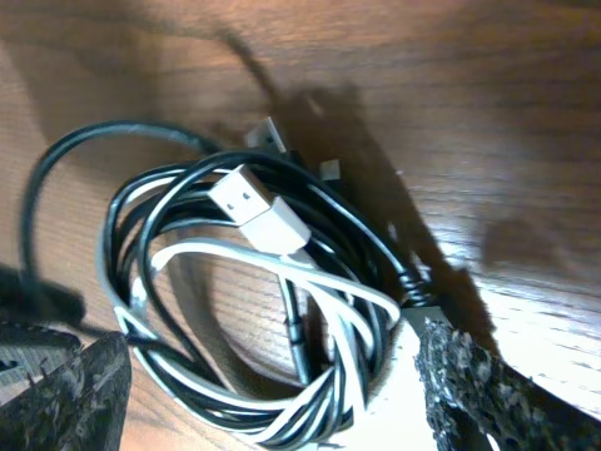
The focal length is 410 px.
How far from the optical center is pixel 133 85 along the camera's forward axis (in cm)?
16.2

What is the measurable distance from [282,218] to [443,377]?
0.053 metres

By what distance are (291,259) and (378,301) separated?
27 mm

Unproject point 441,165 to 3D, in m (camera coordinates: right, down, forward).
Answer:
(0.037, -0.016, 0.111)

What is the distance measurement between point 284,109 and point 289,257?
1.89 inches

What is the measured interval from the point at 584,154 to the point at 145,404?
227 mm

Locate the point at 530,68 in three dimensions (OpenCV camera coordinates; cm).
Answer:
(5.2, -3.6, 9.7)

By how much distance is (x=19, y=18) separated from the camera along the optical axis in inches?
7.59

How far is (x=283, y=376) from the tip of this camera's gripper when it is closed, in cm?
7.1

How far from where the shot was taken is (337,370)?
124 millimetres

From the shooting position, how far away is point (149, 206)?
14.1 cm

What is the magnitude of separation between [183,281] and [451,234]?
114 millimetres

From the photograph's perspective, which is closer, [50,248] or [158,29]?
[158,29]

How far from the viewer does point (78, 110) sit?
0.186 m

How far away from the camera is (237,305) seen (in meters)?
0.164

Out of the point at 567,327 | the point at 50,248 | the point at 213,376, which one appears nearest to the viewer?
the point at 567,327

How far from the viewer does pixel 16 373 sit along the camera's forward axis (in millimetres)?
120

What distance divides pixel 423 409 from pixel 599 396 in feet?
0.151

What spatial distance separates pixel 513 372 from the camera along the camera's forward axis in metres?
0.077

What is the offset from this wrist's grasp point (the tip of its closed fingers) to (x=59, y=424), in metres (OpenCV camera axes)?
(-0.032, 0.000, -0.029)

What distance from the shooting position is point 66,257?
22.6 cm

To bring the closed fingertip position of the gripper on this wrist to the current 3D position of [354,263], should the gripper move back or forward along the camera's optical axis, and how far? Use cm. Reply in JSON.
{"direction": "forward", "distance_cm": 2.6}

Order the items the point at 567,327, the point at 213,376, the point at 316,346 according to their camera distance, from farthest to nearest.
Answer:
the point at 213,376
the point at 316,346
the point at 567,327

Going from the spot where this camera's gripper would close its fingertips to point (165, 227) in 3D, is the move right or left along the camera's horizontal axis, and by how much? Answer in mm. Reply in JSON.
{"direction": "left", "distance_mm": 39}

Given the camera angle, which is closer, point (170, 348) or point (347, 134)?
point (347, 134)

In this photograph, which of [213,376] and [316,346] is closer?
[316,346]

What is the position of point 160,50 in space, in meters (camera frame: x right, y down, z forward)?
(-0.053, -0.067, 0.150)
